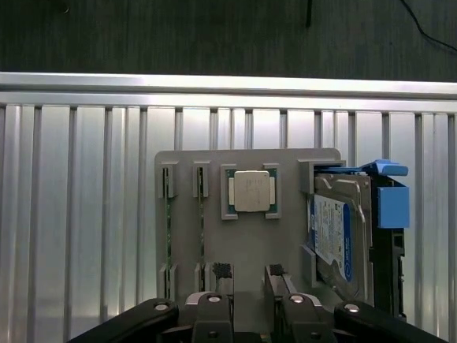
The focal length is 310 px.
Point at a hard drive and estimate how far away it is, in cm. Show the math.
Location: (340, 203)
Endpoints: (338, 174), (341, 297)
Span in the image = sqrt((341 - 338)**2 + (297 - 174)**2) = 123 px
Real span ~ 9.8 cm
Distance from the camera = focal length * real span / span in the image = 310 * 9.8 / 123 = 24.7 cm
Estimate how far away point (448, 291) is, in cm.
35.7
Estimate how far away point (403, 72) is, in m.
1.248
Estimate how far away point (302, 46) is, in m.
1.231
